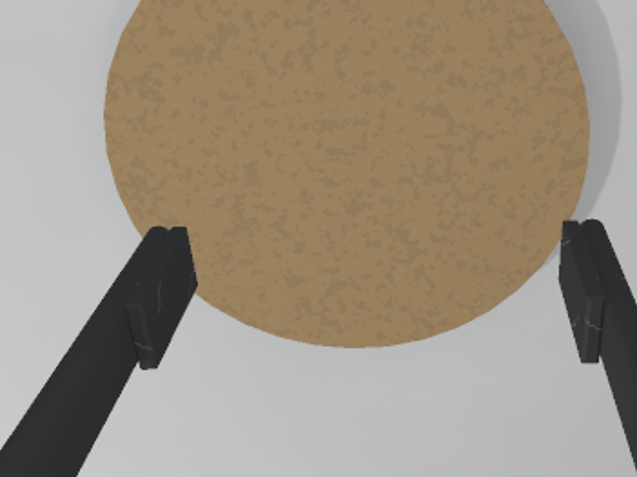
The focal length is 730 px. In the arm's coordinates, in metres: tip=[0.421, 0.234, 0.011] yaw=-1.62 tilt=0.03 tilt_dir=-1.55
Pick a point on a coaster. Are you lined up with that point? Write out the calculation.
Coaster: at (349, 124)
Where the gripper would land: (383, 142)
Offset right in the picture ≈ -0.007 m
Offset up in the picture ≈ 0.005 m
Picture right, in the arm's axes = (cos(yaw), sin(yaw)) = (cos(-1.62), sin(-1.62)) = (-0.049, -0.999)
Picture up, in the arm's axes = (-sin(yaw), cos(yaw)) = (0.999, -0.049)
Move = offset right × picture right + offset up × picture up = -0.007 × (-0.049, -0.999) + 0.005 × (0.999, -0.049) = (0.005, 0.007) m
Target = tip + move = (0.421, 0.234) + (0.005, 0.007) = (0.426, 0.241) m
Distance to move = √(0.005² + 0.007²) = 0.009 m
Lined up (within 0.02 m)? 0.009 < 0.02, so yes
